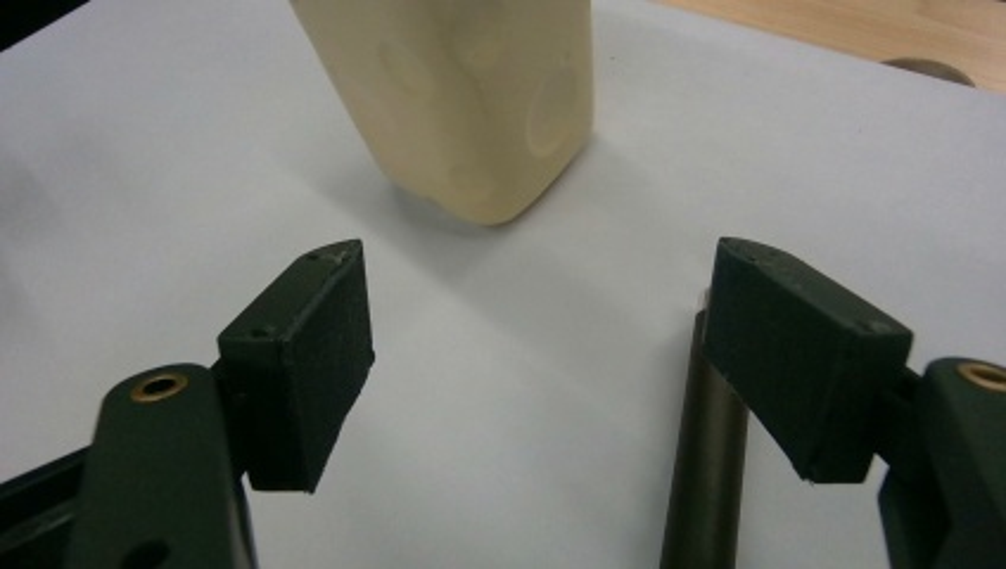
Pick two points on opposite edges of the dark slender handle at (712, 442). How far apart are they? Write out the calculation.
True span ≈ 1.8 cm
Opposite edges: (680, 438), (743, 446)
Span in pixels = √((743 − 680)² + (446 − 438)²) = 64 px
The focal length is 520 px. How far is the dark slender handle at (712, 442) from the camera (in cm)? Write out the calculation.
Depth = focal length × true span ÷ span in pixels = 520 × 1.8 ÷ 64 = 14.6 cm
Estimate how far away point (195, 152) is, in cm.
29.2
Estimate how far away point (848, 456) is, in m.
0.076
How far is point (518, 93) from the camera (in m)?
0.172
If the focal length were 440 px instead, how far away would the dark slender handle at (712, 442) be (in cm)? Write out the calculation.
Depth = focal length × true span ÷ span in pixels = 440 × 1.8 ÷ 64 = 12.4 cm
